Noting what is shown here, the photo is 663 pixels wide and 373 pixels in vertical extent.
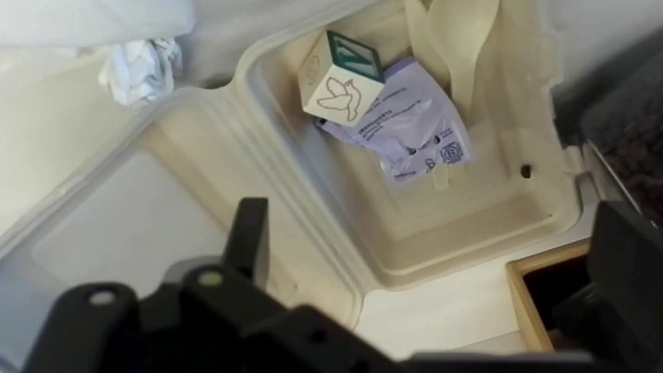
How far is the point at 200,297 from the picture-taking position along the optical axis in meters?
0.11

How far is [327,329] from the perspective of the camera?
3.68 inches

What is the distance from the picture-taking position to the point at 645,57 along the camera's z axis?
34.0 cm

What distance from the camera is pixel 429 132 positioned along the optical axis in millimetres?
336

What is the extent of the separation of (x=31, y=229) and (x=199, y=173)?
0.336ft

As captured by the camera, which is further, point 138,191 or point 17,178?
point 17,178

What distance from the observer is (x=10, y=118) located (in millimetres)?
304

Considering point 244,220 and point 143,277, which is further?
point 143,277

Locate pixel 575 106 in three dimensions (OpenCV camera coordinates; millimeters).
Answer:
(145, -48, 361)

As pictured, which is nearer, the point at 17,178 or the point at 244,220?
the point at 244,220

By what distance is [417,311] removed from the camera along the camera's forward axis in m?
0.52

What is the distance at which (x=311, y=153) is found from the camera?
12.92 inches

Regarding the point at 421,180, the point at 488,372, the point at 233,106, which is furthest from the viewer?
the point at 421,180

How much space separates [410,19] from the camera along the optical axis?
0.29 meters

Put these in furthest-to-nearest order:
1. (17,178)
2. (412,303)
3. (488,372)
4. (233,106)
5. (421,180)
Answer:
(412,303), (421,180), (17,178), (233,106), (488,372)

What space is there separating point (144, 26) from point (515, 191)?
0.28m

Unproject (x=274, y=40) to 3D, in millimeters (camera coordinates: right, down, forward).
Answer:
(-25, -64, 258)

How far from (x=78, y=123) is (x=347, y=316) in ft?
0.73

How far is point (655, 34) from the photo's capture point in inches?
12.90

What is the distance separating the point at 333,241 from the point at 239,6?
158 millimetres

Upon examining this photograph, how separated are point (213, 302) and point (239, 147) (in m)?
0.20

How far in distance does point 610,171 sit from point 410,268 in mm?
160

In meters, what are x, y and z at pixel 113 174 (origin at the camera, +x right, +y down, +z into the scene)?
(-0.109, -0.006, 0.298)
